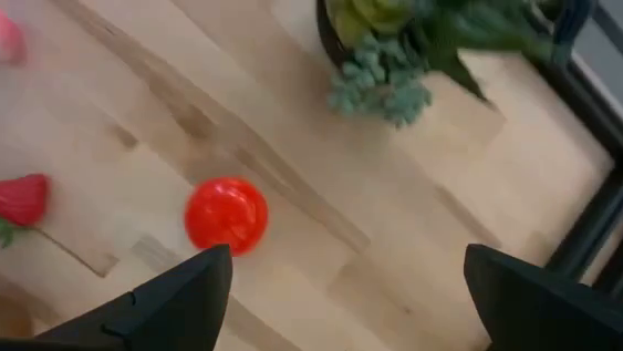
Measured sideways from the fingers, the position of the glossy red round toy ball located at 227,206 is 72 millimetres to the left.
Relative to the camera, the glossy red round toy ball located at 227,206 sits at a depth of 226 millimetres.
To grasp the strawberry located at 12,198, the jaws have to slide left.
